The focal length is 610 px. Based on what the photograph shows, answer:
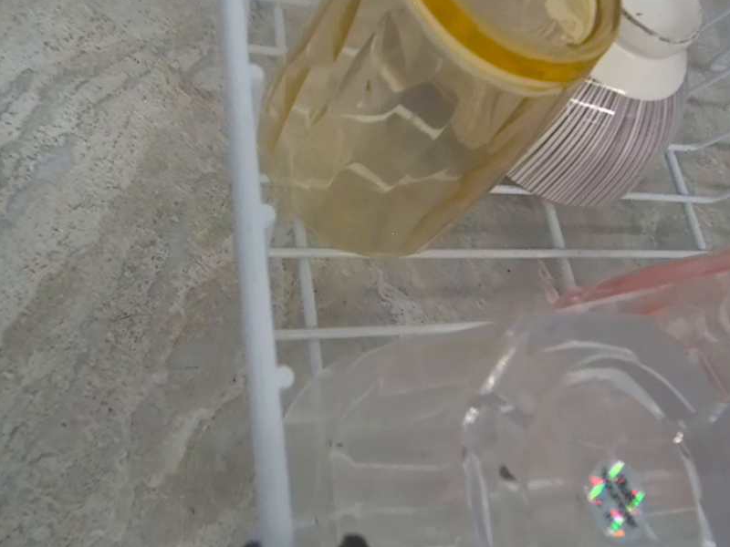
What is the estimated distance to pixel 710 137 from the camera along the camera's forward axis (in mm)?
362

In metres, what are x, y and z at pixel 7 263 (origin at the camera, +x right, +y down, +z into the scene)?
(-0.113, -0.003, 0.184)

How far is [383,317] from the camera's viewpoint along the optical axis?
238 mm

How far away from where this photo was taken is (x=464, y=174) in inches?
6.74

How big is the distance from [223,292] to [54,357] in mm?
57

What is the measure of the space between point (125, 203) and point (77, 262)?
2.5 cm

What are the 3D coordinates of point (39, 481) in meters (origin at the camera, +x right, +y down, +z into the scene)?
(-0.094, 0.055, 0.173)

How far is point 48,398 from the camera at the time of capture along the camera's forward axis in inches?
7.07

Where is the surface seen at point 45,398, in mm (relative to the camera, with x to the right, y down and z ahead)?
(-97, 35, 179)

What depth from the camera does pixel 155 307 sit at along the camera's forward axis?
201 mm

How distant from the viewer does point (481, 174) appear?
0.567 feet

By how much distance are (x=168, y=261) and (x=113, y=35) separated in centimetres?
8.8

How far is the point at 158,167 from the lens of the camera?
0.214 metres

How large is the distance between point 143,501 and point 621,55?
20.8 centimetres

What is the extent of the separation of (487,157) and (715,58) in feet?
0.994

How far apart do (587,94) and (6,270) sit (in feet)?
0.661

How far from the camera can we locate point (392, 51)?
15.1 centimetres

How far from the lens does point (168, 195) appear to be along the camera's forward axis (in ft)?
0.699
